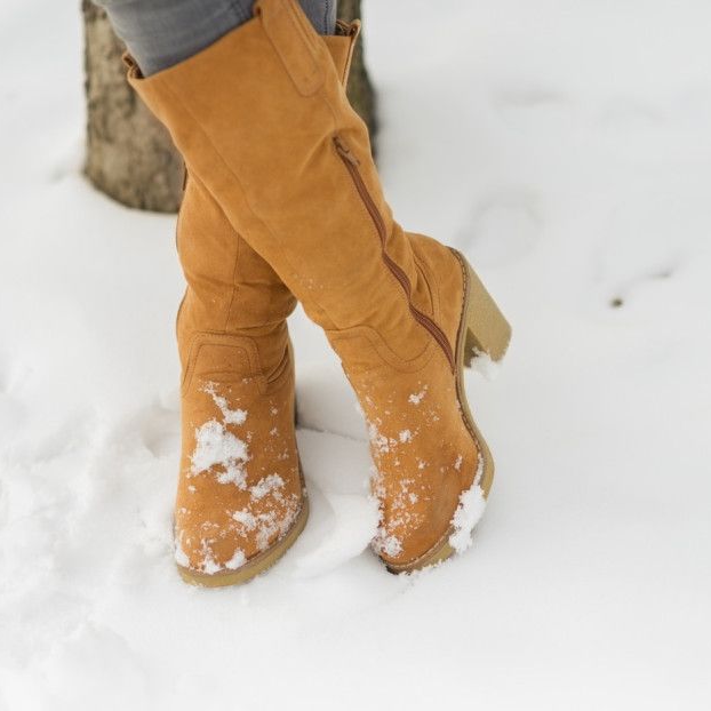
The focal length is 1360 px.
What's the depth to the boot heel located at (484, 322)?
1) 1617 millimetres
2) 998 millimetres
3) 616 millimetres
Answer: 2
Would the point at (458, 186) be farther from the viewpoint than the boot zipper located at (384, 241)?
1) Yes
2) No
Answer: 1
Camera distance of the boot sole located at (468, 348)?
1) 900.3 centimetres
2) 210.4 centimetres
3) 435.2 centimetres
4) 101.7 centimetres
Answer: 4
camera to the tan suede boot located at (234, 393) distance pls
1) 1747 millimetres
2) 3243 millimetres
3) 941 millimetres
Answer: 3
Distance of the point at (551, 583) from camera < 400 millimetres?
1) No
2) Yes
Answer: 1
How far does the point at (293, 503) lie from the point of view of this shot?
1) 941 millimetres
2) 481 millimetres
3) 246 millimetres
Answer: 1
